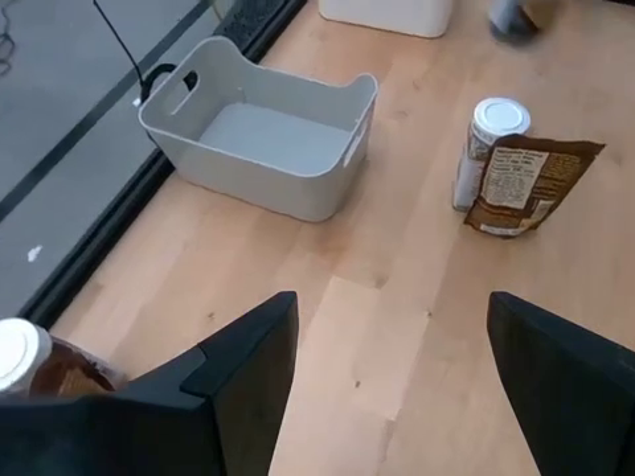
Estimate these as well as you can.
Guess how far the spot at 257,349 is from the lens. around 7.6 cm
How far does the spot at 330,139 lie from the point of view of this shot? around 46.9 cm
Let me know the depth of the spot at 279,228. around 41.8 cm
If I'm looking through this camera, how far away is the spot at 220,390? around 6.3 cm
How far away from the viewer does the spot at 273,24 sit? around 56.4 cm
